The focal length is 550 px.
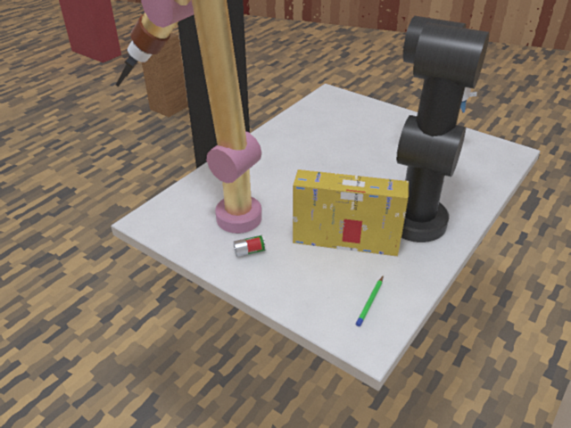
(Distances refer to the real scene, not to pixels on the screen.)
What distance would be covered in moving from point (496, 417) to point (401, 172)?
884 mm

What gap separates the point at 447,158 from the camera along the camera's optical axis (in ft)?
3.32

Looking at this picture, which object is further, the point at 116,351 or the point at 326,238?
the point at 116,351

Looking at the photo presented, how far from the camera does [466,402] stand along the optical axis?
1.73 metres

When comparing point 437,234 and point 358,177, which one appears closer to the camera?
point 358,177

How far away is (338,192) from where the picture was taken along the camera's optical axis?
103.7 centimetres

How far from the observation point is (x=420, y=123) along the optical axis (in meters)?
1.02

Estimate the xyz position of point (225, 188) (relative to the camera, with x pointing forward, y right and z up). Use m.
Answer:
(1.126, -0.123, 0.052)

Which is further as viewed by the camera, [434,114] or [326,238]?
[326,238]

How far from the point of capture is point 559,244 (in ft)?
7.52

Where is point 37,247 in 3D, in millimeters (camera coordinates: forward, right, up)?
(2295, -1032, -139)

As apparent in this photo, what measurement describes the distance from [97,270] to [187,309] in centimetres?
43.7

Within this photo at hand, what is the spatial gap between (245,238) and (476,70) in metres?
0.53

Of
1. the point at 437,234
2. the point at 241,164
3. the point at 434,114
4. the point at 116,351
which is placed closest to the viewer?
the point at 434,114

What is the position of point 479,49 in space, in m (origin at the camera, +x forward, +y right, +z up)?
(0.915, 0.323, 0.274)

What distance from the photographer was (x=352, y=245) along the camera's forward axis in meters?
1.11

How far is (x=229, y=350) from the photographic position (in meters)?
1.89

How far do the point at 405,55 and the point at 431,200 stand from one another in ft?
1.04

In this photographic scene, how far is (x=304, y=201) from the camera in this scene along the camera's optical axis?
1.07 metres

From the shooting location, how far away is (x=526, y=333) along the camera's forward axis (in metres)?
1.94

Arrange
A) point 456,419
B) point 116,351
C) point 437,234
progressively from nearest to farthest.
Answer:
point 437,234
point 456,419
point 116,351

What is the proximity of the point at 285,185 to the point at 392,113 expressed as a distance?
457 mm

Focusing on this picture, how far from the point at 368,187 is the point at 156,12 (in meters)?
0.51
